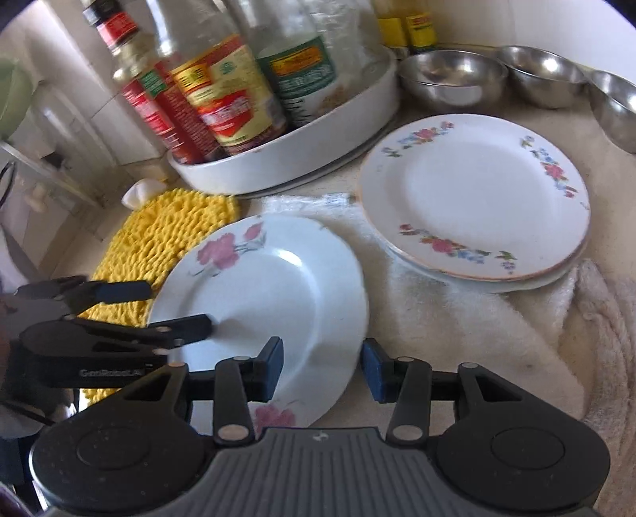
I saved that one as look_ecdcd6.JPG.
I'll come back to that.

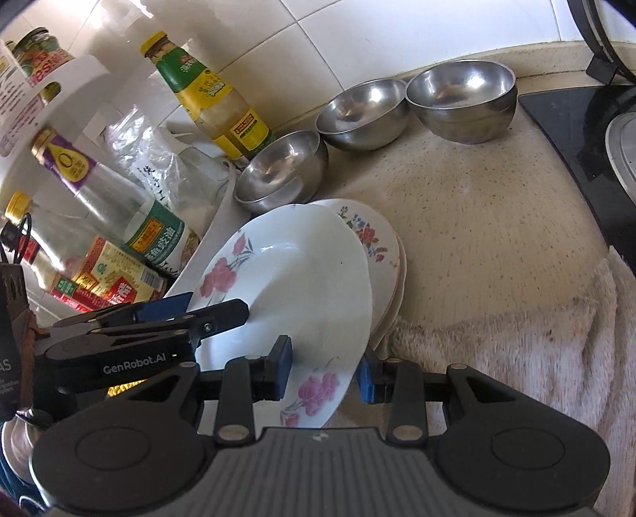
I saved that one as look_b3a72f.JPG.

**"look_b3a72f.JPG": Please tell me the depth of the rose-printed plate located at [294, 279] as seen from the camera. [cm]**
17.3 centimeters

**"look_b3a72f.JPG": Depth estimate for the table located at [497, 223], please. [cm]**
19.4 centimeters

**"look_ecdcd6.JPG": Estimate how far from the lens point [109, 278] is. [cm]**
31.4 centimeters

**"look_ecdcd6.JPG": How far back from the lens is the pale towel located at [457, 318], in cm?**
15.1 centimeters

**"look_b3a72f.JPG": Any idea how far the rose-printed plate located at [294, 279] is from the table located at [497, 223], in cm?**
15.7 centimeters

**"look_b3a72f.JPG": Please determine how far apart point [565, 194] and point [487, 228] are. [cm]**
7.8 centimeters

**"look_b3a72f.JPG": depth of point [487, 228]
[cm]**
19.7 centimeters

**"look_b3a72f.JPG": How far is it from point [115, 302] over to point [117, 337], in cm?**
19.4 centimeters

